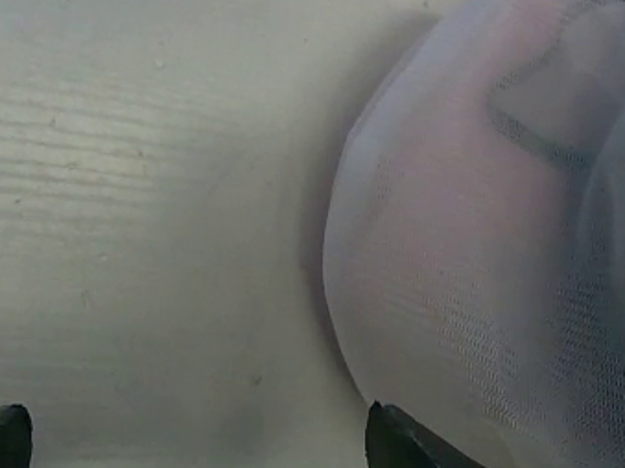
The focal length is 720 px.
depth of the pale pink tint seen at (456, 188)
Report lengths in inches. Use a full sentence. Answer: The z-distance from the camera to the pale pink tint seen at (456, 188) is 7.1 inches.
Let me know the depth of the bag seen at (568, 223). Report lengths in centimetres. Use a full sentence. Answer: In camera coordinates, the bag seen at (568, 223) has a depth of 16.4 centimetres.
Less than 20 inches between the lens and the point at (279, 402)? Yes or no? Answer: yes
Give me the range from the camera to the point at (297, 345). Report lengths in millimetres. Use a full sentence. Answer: Along the camera's viewing axis, the point at (297, 345) is 230 millimetres out.
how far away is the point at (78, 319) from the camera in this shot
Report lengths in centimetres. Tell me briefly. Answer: The point at (78, 319) is at a depth of 18.7 centimetres.
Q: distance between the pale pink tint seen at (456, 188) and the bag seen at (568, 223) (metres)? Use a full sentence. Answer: The bag seen at (568, 223) lies at a distance from the pale pink tint seen at (456, 188) of about 0.029 metres.
